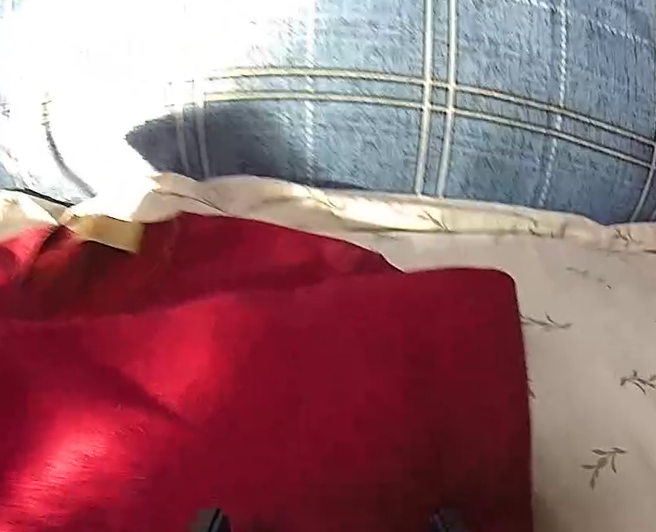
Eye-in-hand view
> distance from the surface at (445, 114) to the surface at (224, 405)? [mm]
223
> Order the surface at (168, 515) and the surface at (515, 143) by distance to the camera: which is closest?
surface at (168, 515)
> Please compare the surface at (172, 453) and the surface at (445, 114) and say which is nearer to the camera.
surface at (172, 453)
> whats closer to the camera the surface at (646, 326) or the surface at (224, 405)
surface at (224, 405)
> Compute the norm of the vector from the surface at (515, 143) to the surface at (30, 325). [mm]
294
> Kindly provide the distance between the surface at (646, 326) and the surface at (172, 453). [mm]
226
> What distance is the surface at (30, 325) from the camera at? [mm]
205
